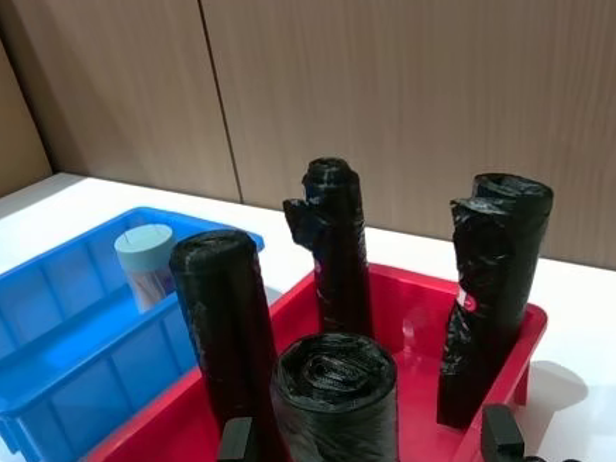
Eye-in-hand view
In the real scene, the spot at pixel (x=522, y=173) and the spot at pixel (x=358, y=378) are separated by 38.7 cm, point to point.
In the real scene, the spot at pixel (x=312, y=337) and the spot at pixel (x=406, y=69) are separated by 39.0 cm, point to point.
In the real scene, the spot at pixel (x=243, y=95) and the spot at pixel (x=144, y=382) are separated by 36.8 cm, point to point.
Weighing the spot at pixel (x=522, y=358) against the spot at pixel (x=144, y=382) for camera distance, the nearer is the spot at pixel (x=522, y=358).
